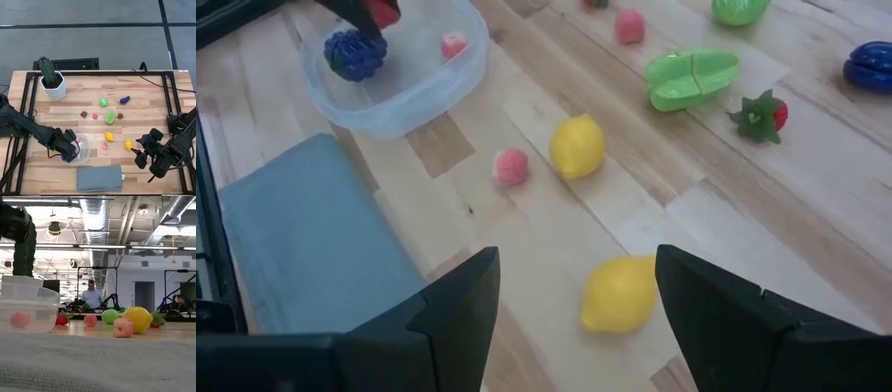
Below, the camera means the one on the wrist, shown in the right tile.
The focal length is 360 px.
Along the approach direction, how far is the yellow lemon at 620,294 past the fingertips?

Around 8.3 centimetres

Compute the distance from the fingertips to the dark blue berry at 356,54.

Around 35.1 centimetres

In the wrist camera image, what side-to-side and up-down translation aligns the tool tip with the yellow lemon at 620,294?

3.4 centimetres to the right, 7.3 centimetres down

